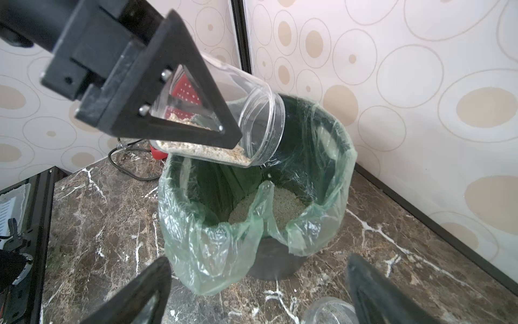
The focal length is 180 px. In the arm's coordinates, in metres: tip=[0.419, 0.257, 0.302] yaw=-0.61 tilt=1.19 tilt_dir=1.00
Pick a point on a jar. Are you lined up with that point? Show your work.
Jar: pixel (256, 106)
Where the gripper would land if lowered vertically: (272, 311)
Gap right in the image ≈ -0.002 m
Gap up in the image ≈ 0.109 m
Image right, in the arm's axes = (cos(yaw), sin(yaw)) = (cos(-0.61), sin(-0.61)) = (0.820, -0.573)
Image up, in the arm's axes = (-sin(yaw), cos(yaw)) = (0.573, 0.820)
Move = gap right × image right + gap up × image up = -0.002 × (0.820, -0.573) + 0.109 × (0.573, 0.820) = (0.061, 0.091) m
Target = tip + move = (0.419, 0.257) + (0.061, 0.091) = (0.480, 0.348) m
Length of the move = √(0.061² + 0.091²) = 0.110 m
Lined up (within 0.02 m)? 0.110 ≥ 0.02, so no
